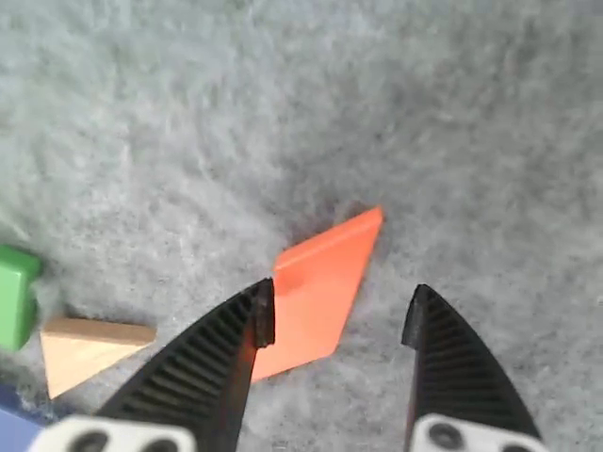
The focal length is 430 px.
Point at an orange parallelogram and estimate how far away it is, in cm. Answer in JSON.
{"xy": [320, 287], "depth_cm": 14.0}
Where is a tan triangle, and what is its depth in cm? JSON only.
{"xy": [85, 347], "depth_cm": 14.8}
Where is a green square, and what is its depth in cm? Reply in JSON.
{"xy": [16, 297], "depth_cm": 13.6}
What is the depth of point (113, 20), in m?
0.110
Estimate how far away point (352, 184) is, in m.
0.129
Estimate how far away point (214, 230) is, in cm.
13.6
